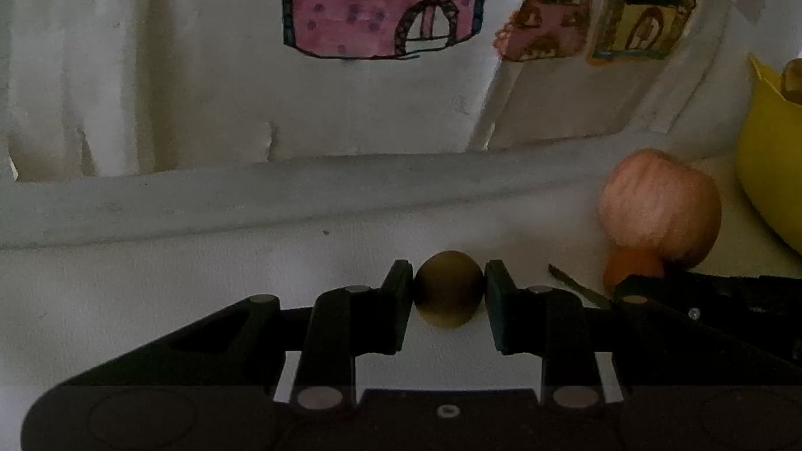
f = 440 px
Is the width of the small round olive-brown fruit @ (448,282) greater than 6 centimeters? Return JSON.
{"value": false}
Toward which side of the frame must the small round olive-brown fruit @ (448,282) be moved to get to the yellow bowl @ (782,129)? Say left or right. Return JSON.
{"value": "right"}
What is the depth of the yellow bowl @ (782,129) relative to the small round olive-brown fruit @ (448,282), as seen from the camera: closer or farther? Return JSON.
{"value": "farther"}
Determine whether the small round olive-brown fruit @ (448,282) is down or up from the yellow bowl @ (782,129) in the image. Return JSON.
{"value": "down"}
